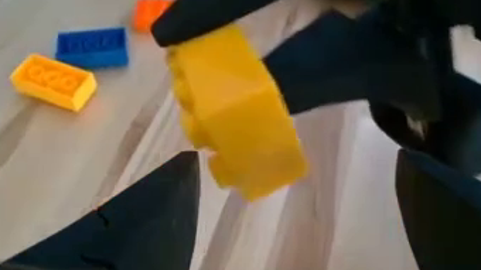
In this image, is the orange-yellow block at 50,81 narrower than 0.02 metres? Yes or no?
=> no
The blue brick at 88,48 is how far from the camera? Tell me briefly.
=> Estimated at 0.427 metres.
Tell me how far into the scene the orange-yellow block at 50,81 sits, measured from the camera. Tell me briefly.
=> Close to 0.401 metres.
